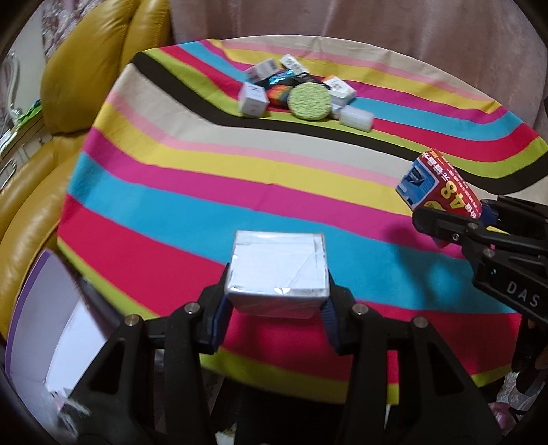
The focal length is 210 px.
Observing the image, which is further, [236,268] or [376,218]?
[376,218]

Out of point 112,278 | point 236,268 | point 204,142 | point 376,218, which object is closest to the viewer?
point 236,268

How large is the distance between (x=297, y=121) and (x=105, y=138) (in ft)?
1.097

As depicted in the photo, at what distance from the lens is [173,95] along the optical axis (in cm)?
30.1

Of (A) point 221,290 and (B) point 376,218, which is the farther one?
(B) point 376,218

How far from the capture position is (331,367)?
0.378ft

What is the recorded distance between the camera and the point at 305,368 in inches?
4.58

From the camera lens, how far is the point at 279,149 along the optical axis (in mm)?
291

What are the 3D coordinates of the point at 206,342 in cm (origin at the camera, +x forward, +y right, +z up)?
(6.3, -2.5, -4.4)

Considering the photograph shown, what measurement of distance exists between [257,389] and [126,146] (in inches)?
13.96

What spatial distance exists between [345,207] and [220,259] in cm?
13.9

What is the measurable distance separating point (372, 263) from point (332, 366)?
96 mm

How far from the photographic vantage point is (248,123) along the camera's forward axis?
345mm

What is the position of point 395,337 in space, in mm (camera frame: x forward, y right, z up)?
(62, 46, -46)

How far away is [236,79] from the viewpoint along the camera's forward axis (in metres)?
0.384

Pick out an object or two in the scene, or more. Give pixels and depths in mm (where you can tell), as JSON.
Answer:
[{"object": "yellow leather sofa", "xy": [78, 79]}, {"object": "green round sponge", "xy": [310, 102], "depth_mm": 348}, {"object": "purple-edged white box", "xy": [48, 315]}, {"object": "silver foil-wrapped box", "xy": [277, 268], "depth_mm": 87}, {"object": "striped table", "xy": [171, 212], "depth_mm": 208}]

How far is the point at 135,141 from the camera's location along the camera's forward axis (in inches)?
10.47

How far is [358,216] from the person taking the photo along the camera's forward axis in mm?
210
